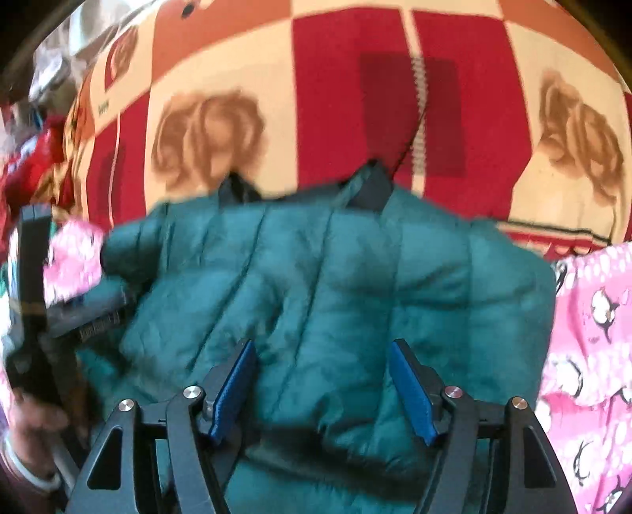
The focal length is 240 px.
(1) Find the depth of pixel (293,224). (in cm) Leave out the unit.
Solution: 16.1
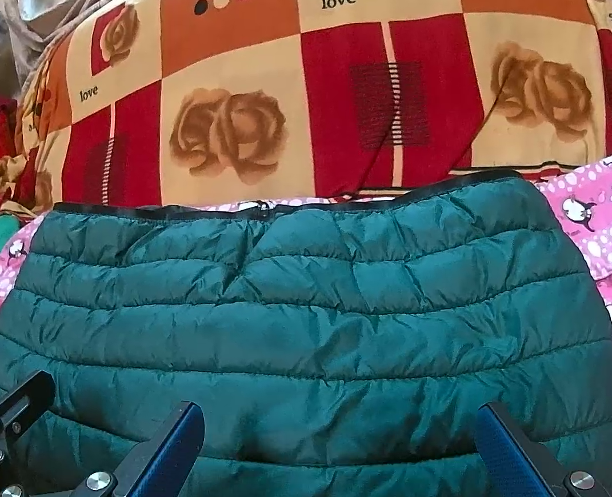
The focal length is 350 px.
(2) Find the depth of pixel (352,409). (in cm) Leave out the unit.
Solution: 14.0
